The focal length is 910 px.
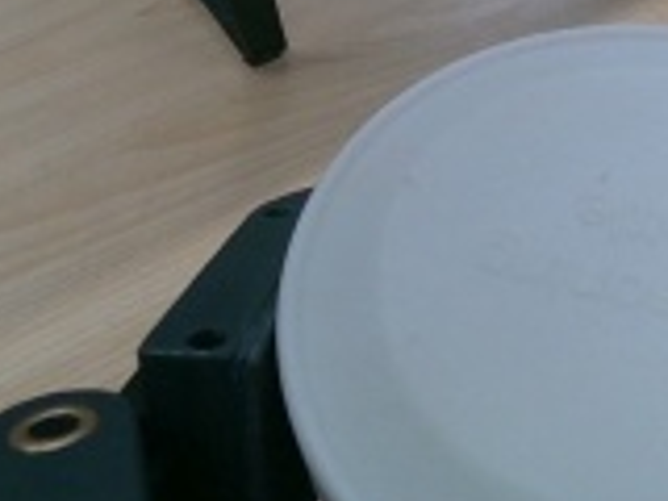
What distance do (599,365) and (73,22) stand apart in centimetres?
39.9

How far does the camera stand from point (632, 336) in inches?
2.94

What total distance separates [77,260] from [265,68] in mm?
110

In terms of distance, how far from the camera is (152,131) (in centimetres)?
38.4

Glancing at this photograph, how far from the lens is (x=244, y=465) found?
82 millimetres

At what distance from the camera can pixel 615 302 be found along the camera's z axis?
0.08 metres

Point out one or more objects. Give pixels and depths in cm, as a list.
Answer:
- white-lidded jar (657, 336): 7.4 cm

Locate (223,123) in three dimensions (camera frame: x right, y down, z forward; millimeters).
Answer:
(-43, -52, 381)

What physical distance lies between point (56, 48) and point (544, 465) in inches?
15.44

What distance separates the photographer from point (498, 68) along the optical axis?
0.322 ft

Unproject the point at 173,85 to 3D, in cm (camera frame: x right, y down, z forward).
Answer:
(-6.5, -7.0, 39.8)

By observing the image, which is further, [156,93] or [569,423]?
[156,93]

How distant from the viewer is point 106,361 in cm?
32.4

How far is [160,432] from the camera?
8.3 centimetres

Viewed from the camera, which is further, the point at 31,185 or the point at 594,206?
the point at 31,185

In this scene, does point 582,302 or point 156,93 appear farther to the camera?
point 156,93

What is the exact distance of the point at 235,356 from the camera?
80 mm

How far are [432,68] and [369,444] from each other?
0.32m
